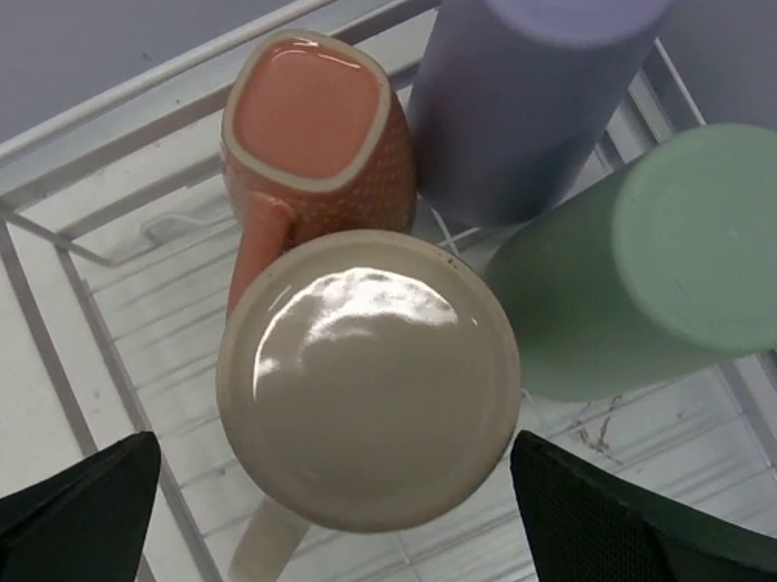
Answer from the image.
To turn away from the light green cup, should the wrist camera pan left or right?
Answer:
left
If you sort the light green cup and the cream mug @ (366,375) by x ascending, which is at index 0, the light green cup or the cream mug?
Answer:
the cream mug
